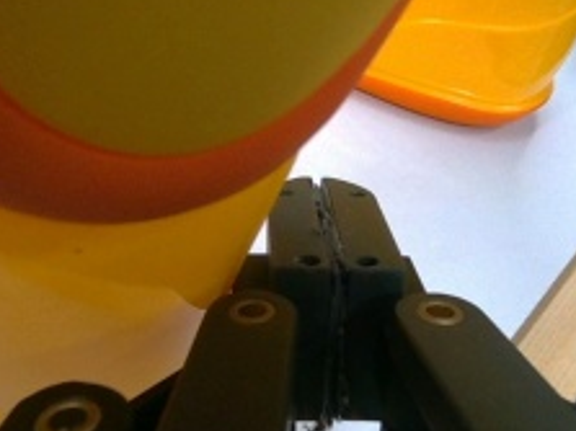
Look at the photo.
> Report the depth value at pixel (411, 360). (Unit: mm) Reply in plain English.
It's roughly 71 mm from the lens.
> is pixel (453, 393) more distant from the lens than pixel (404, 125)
No.
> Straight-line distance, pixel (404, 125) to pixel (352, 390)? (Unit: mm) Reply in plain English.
Straight line: 156 mm.
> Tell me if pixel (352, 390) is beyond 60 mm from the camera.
Yes.
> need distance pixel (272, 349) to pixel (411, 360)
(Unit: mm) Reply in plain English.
Close to 18 mm.
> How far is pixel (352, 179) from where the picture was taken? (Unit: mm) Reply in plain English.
It's 203 mm away.
